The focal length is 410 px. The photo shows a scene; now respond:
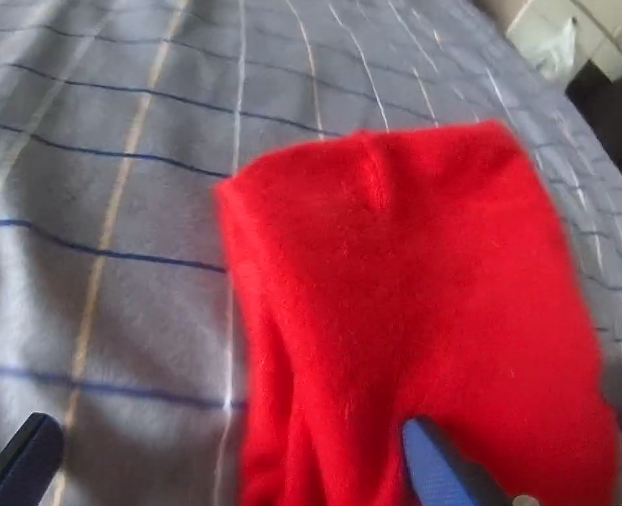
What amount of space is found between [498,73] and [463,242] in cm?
42.0

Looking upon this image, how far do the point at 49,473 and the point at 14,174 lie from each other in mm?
114

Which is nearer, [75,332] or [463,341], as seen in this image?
[75,332]

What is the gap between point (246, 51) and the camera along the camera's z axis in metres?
0.242

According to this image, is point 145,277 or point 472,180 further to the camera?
point 472,180

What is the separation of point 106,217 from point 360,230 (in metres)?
0.096

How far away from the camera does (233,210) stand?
0.495 feet

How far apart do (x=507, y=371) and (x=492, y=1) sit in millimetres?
1660

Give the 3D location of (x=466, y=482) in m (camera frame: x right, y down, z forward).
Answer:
(0.036, 0.047, 0.074)

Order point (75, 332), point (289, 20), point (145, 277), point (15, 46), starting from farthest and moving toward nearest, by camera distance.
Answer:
point (289, 20) > point (15, 46) > point (145, 277) > point (75, 332)

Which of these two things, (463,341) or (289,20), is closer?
(463,341)

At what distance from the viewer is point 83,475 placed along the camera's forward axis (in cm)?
8.8

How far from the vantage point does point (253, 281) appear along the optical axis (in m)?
0.138

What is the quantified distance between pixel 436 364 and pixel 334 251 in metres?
0.053

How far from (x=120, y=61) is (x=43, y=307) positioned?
5.98 inches

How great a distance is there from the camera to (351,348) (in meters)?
0.122

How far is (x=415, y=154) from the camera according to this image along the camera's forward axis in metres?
0.186

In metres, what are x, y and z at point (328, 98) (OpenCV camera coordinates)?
(0.014, -0.095, 0.241)

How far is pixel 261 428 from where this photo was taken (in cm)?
11.5

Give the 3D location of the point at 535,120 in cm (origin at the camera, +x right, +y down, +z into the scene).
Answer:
(26.0, -15.4, 39.7)

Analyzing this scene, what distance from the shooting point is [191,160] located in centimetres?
17.1

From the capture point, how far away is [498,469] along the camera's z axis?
115 millimetres

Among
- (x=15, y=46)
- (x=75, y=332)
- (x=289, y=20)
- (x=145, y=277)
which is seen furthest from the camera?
(x=289, y=20)
